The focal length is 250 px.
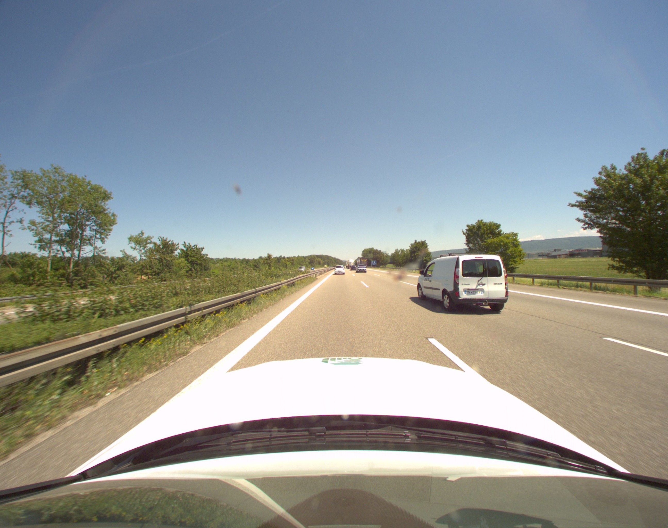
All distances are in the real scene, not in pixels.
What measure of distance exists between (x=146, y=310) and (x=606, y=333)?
9270 millimetres

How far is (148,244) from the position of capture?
1351 inches

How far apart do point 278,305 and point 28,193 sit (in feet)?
83.5

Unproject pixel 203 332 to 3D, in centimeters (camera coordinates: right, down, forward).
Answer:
(-288, 148, 533)

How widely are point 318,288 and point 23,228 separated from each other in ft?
98.6

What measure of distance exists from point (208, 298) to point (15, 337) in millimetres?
3265

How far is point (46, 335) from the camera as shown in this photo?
11.0ft

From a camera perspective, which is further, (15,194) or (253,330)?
(15,194)

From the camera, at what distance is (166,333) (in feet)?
15.4

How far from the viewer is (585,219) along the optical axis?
1839cm

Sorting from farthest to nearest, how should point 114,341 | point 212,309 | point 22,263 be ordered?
1. point 22,263
2. point 212,309
3. point 114,341

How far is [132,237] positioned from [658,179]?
163ft

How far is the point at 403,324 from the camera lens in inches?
243

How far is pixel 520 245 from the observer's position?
96.3 ft

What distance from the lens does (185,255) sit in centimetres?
4241

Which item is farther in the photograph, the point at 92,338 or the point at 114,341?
the point at 114,341

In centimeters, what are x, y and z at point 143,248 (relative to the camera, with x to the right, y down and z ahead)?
(-2673, -191, 3428)

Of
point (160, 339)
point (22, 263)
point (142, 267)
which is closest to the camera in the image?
point (160, 339)

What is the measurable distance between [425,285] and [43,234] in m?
36.1

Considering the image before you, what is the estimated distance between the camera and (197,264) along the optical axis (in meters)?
43.6

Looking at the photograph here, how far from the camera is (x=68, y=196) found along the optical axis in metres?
25.5

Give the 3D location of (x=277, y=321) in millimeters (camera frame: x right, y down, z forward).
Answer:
(-1775, 1681, 7255)

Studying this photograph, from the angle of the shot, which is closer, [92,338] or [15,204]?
[92,338]
